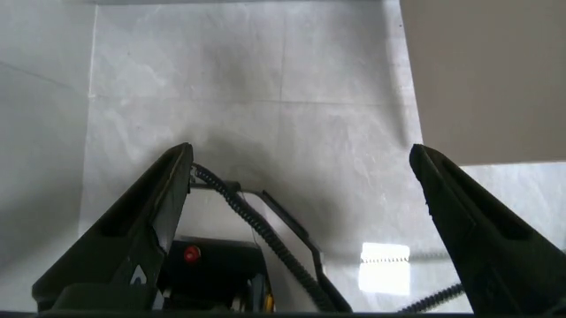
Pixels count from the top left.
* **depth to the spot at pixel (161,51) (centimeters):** 81.9
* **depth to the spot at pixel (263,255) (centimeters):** 50.3
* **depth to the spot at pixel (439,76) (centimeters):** 48.4
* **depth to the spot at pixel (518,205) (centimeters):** 67.1
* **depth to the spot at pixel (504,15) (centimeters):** 30.7
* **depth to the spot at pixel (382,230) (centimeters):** 71.7
